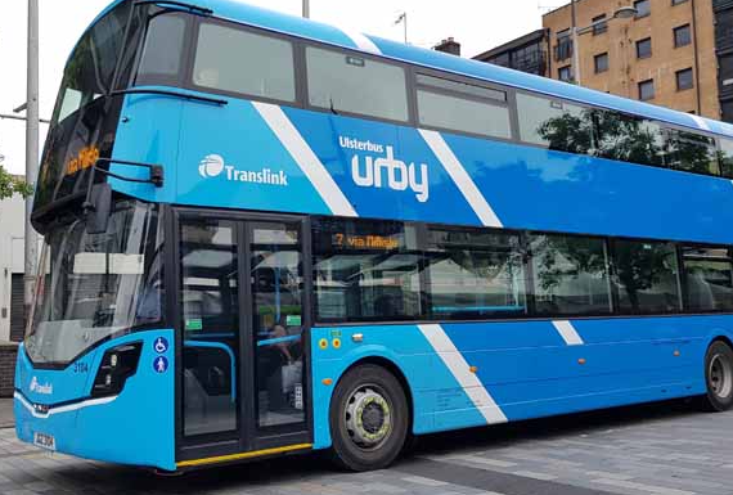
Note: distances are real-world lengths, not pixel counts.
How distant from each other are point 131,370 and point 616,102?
828 centimetres

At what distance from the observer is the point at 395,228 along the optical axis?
906 cm

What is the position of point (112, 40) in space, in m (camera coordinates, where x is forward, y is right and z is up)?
(7.82, -2.41, 1.96)

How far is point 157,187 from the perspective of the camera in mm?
7171

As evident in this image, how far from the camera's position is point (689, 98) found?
48259mm

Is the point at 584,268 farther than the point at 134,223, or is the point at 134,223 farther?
the point at 584,268

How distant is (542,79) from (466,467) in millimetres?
5371

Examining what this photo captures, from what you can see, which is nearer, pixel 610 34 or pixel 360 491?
pixel 360 491

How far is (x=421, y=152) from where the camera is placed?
9395 millimetres

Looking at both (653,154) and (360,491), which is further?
(653,154)

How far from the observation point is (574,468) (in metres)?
8.53

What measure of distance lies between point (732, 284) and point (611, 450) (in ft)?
17.4

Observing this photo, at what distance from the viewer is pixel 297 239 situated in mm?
8164

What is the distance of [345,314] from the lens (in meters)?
8.48

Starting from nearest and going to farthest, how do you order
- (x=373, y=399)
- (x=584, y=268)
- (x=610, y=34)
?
(x=373, y=399) → (x=584, y=268) → (x=610, y=34)

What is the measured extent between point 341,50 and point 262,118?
143cm

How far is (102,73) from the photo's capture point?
775 centimetres

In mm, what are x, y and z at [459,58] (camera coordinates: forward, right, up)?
(10202, 1137, 2310)

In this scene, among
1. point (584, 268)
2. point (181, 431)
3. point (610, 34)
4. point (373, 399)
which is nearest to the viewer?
point (181, 431)

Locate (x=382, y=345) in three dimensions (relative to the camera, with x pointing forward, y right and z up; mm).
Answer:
(8701, 164, -1009)

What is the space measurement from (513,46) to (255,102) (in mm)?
55997

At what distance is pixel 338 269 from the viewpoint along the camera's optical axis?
851 centimetres

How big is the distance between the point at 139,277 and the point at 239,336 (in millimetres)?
1091
